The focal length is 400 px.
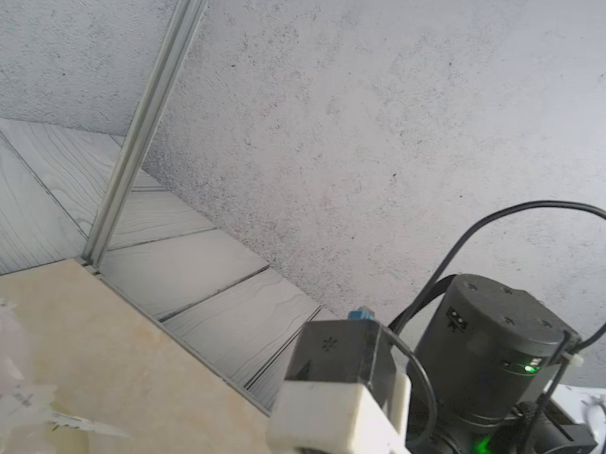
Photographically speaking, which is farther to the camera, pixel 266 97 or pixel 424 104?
pixel 266 97

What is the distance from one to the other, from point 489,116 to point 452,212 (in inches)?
5.56

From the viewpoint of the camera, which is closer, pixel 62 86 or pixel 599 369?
pixel 62 86

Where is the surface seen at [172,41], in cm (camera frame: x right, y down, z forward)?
(-22.3, -28.9, 70.5)

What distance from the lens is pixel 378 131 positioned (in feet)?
2.227

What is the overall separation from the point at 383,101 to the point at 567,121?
0.260 metres

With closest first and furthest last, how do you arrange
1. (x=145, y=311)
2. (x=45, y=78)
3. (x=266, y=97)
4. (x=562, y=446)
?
(x=562, y=446) → (x=45, y=78) → (x=266, y=97) → (x=145, y=311)

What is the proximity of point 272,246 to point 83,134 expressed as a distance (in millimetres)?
365

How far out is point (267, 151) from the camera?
0.729 metres

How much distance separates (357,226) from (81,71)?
1.587 feet

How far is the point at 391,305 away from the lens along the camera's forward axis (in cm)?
70.8

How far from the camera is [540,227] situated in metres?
0.637

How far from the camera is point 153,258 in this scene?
81.5 centimetres

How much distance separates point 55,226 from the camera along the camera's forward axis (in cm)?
70.2

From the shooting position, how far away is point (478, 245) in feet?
2.171

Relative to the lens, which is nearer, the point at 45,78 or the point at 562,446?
the point at 562,446

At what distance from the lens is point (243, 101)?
72.7 cm

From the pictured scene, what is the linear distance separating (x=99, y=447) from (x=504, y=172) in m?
0.692

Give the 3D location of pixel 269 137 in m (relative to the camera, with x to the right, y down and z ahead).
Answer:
(-0.061, -0.143, 0.725)

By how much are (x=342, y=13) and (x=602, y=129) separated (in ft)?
1.342

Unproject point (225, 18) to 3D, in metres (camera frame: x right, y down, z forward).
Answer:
(-0.134, -0.326, 0.716)

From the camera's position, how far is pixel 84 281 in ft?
2.435

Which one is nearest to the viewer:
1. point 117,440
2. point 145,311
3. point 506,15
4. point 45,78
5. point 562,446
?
point 562,446
